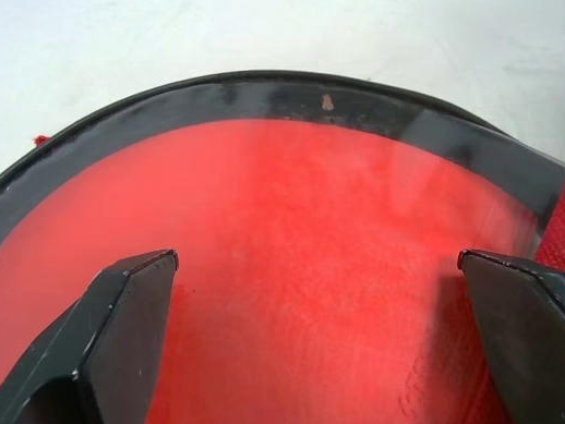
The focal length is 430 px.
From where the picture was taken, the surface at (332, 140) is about 139 millimetres away.
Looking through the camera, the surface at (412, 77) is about 189 millimetres away.
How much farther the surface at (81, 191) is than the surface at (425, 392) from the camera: 43 millimetres.
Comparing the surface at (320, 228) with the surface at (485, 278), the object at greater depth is the surface at (320, 228).
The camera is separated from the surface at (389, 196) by 124 millimetres.
